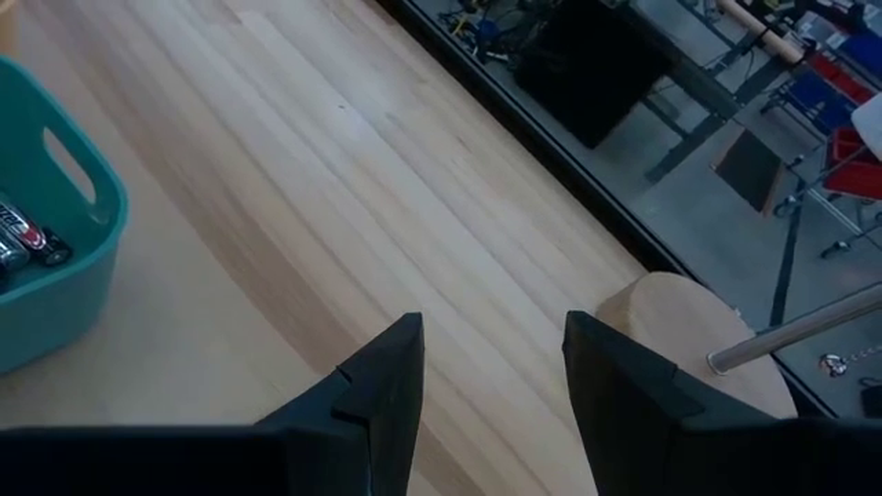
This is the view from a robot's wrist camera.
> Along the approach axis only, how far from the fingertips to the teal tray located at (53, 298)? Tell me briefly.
Looks like 20 mm.
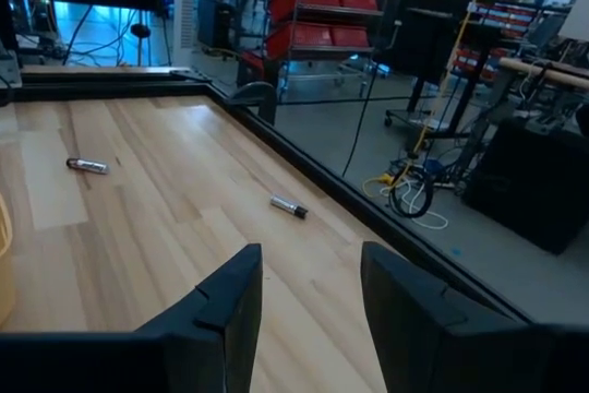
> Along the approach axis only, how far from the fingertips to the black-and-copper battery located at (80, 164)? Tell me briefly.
Looks like 271 mm.
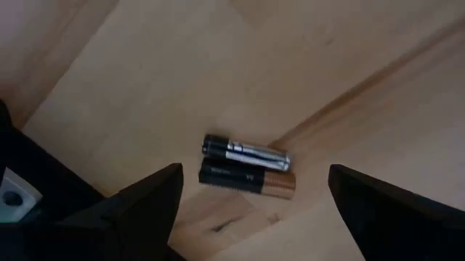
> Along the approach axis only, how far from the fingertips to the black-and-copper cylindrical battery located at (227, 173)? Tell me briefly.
Looks like 5 mm.
